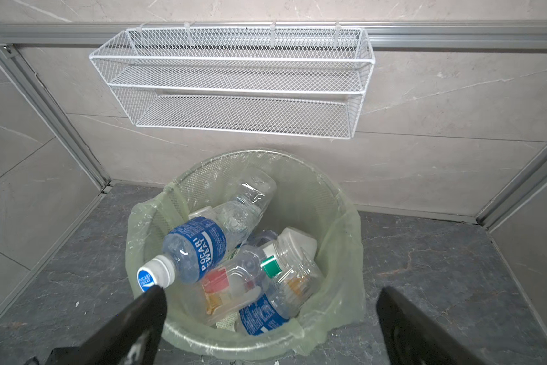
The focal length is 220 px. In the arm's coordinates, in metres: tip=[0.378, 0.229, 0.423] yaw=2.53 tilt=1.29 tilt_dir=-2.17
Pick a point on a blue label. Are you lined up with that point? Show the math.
Blue label: at (194, 245)
Where the gripper would land if lowered vertically: (274, 356)
Error right in the image ≈ -0.087 m
Error up in the image ≈ 0.089 m
Image right, in the arm's axes = (cos(yaw), sin(yaw)) = (cos(2.53), sin(2.53)) = (-0.819, 0.574)
Image up, in the arm's axes = (-sin(yaw), cos(yaw)) = (-0.574, -0.819)
Move = error right · image right + error up · image up = -0.087 · (-0.819, 0.574) + 0.089 · (-0.574, -0.819) = (0.020, -0.123) m
New position = tip + move = (0.378, 0.229) + (0.020, -0.123) = (0.398, 0.106) m
Length of the move = √(0.020² + (-0.123)²) = 0.125 m
Lined up (within 0.02 m)? 0.125 ≥ 0.02, so no
